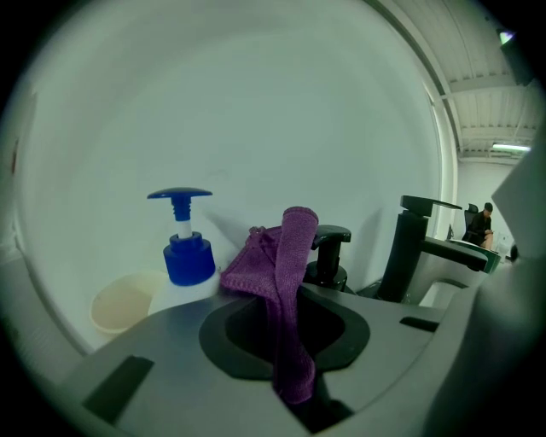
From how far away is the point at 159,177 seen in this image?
0.292 feet

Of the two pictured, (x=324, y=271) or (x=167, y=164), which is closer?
(x=167, y=164)

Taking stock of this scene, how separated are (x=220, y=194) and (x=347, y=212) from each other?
0.16m

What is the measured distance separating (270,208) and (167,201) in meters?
0.10

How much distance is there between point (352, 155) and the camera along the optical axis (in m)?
0.15

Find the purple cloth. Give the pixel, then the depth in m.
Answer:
(290, 282), 0.077 m

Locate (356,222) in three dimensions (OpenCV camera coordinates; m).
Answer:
(0.121, 0.005, 0.174)

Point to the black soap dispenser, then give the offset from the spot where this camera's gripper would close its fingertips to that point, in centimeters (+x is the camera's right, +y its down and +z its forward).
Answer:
(328, 256), offset (4.4, -1.7, 0.7)

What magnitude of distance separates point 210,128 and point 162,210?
86 millimetres

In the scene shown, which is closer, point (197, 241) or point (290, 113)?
point (197, 241)

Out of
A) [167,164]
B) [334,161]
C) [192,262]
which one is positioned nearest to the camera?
[192,262]

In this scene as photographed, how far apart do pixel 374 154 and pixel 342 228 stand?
0.16 metres

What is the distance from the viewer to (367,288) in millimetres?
205

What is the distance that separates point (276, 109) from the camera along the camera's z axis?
0.11 meters

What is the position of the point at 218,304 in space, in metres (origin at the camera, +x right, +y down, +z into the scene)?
(-0.034, 0.052, 0.066)

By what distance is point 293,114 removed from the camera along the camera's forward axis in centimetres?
11.6

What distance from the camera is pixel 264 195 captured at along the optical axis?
0.404ft

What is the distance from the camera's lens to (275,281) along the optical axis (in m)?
0.08

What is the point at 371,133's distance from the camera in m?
0.16
